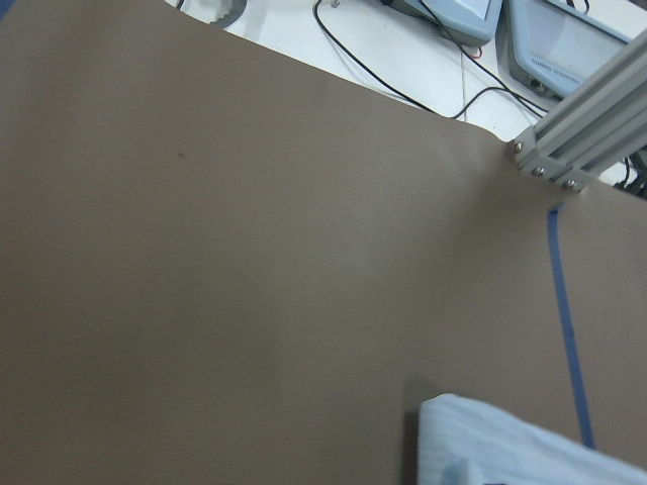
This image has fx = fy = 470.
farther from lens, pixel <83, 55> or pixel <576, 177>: pixel <576, 177>
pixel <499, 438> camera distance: 0.27 m
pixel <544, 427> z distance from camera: 0.28 m
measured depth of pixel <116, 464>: 0.20 m
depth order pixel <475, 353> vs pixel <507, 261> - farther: pixel <507, 261>
